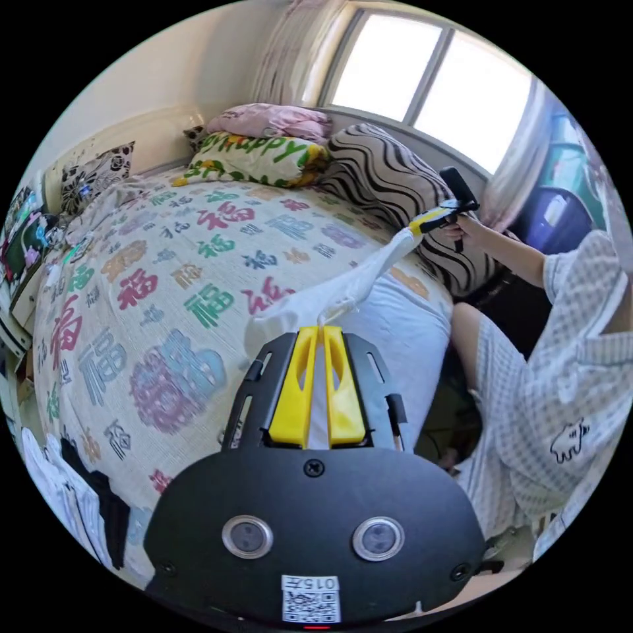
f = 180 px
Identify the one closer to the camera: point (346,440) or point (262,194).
point (346,440)
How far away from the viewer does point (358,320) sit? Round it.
approx. 15 inches
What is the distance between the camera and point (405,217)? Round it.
approx. 23 inches
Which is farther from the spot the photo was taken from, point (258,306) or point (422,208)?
point (422,208)
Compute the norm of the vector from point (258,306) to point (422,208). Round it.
approx. 25 inches
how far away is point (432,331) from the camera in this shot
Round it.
approx. 17 inches
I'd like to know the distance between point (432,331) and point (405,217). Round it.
approx. 17 inches
